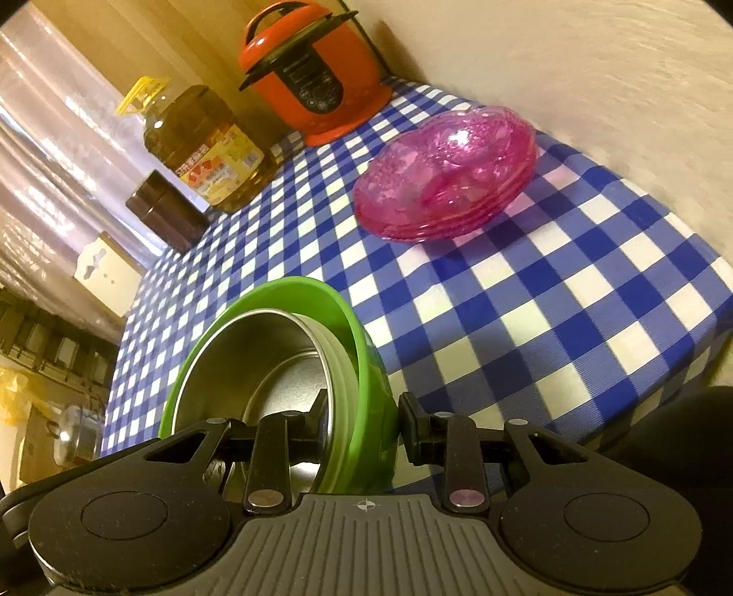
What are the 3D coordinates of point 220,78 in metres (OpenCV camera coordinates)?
(-0.324, -0.530, 0.576)

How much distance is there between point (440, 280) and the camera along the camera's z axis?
0.916 feet

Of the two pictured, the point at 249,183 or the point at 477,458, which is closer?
the point at 477,458

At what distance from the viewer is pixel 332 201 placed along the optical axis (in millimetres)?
450

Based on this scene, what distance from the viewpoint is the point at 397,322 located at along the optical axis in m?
0.28

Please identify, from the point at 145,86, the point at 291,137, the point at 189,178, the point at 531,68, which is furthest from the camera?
the point at 291,137

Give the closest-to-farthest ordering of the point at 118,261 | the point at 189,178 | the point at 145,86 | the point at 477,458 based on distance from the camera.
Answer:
the point at 477,458 → the point at 145,86 → the point at 189,178 → the point at 118,261

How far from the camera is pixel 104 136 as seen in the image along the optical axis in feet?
3.73

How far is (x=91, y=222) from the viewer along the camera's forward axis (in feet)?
4.49

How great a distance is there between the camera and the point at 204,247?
25.53 inches

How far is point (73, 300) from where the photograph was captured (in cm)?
167.0

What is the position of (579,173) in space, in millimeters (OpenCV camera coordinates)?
(198, -132, 251)

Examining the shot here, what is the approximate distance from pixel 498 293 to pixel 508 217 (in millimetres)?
81

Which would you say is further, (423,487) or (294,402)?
(423,487)

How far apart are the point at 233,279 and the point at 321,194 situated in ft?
0.61

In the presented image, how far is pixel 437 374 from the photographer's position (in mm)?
235

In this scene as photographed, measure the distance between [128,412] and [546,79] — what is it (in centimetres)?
75.9

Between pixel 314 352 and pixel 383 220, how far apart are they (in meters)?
0.17

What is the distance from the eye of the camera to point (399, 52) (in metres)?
0.53

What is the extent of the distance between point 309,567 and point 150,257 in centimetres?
200.4

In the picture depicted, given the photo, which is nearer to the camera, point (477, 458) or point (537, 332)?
point (477, 458)

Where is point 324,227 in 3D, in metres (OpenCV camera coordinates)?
(-0.052, -0.113, 0.425)

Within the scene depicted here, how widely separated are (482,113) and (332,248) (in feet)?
0.74
